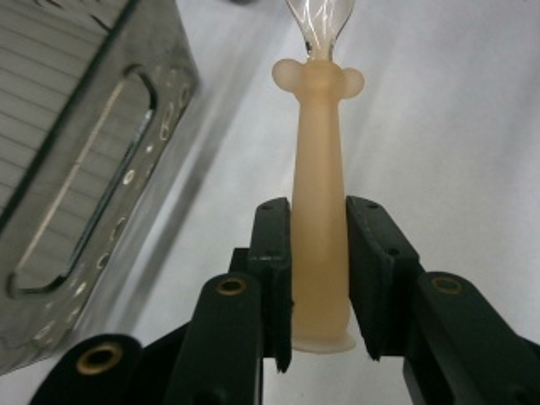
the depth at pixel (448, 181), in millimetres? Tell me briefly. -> The z-distance from the camera to pixel (448, 181) is 178 millimetres.
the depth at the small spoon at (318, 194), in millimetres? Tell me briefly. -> The z-distance from the camera to the small spoon at (318, 194) is 82 millimetres.
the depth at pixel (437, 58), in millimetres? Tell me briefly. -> The z-distance from the camera to pixel (437, 58) is 192 millimetres.
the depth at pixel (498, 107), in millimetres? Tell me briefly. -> The z-distance from the camera to pixel (498, 107) is 186 millimetres.
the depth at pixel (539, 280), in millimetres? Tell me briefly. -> The z-distance from the camera to pixel (539, 280) is 168 millimetres.
